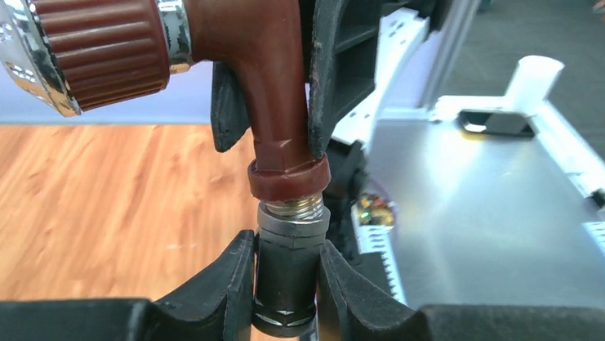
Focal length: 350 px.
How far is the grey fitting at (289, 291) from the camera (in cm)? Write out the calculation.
Real span ≈ 4.3 cm
Edge pixels: (288, 337), (293, 218)
Apparent span = √((293 − 288)² + (337 − 218)²) = 119 px
Distance = focal length × real span ÷ apparent span = 350 × 4.3 ÷ 119 = 12.6 cm
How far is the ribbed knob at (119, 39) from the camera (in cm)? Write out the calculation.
Real span ≈ 2.5 cm
Edge pixels: (56, 56), (162, 29)
Apparent span = √((162 − 56)² + (56 − 29)²) = 109 px
Distance = focal length × real span ÷ apparent span = 350 × 2.5 ÷ 109 = 8.0 cm
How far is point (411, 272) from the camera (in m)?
0.507
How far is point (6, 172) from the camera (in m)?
0.606
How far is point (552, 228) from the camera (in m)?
0.572
